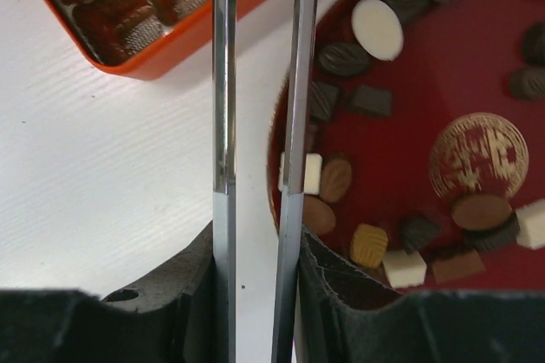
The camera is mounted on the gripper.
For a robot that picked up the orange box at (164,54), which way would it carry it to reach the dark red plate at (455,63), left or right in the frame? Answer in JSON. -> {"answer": "right"}
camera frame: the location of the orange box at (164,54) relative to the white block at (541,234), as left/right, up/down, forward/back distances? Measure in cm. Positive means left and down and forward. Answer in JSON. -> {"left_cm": 25, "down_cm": -11, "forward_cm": -3}
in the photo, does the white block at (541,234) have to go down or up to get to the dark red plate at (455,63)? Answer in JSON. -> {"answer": "up"}
